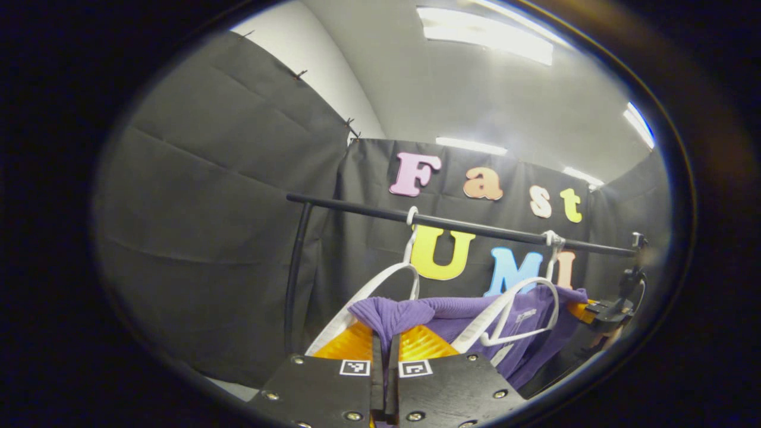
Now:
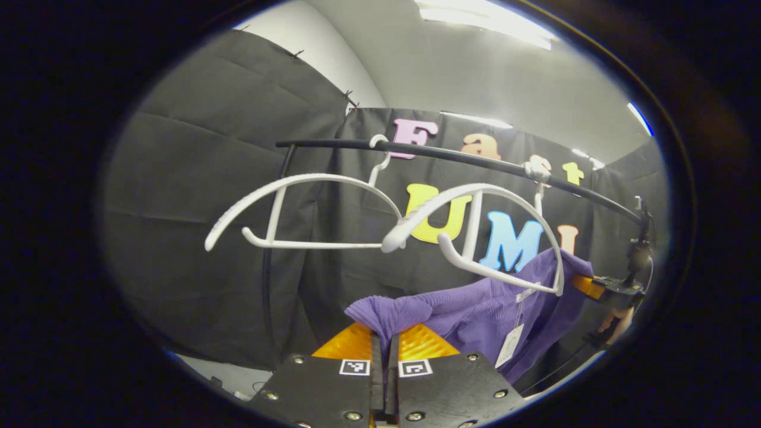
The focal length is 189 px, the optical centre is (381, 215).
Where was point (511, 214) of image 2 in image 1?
[513, 249]
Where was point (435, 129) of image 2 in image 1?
[438, 164]
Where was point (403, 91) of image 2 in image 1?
[401, 118]
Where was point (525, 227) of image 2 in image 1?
[526, 260]
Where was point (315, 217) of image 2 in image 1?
[320, 256]
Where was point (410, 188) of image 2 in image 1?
[415, 226]
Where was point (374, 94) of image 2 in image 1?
[374, 122]
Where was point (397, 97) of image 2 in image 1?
[398, 126]
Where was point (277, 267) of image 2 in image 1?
[283, 305]
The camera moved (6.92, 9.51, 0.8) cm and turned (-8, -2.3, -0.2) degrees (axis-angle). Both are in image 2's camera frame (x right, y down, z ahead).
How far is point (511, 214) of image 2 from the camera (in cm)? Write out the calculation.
In image 1: (513, 249)
Lens distortion: too large to triangulate
Depth by eye ≈ 79.6 cm
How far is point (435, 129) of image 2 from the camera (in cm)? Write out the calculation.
In image 1: (438, 164)
Lens distortion: too large to triangulate
Depth by eye ≈ 104.5 cm
